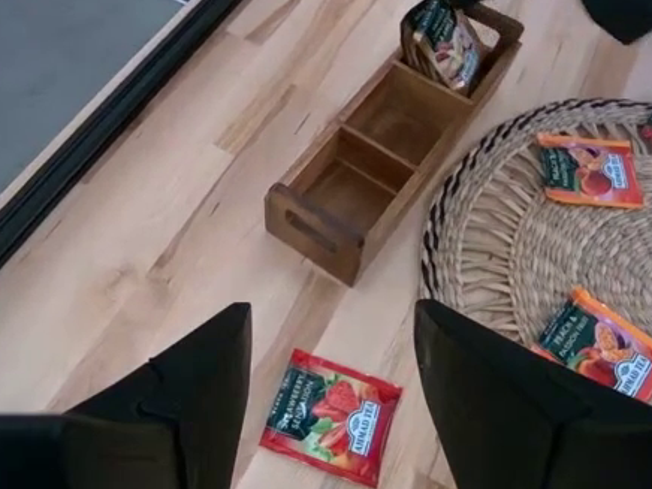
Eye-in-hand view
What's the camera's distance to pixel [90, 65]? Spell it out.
One thousand four hundred ninety-four millimetres.
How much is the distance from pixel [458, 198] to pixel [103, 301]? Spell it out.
Two hundred seventy-four millimetres.
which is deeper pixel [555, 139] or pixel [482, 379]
Pixel [555, 139].
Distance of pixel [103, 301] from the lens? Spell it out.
Three hundred twenty-eight millimetres.
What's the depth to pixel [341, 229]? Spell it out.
Two hundred ninety-nine millimetres.
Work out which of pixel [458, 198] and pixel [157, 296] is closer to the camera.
Pixel [157, 296].
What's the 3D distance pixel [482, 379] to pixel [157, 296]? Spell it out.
Two hundred ninety-four millimetres.
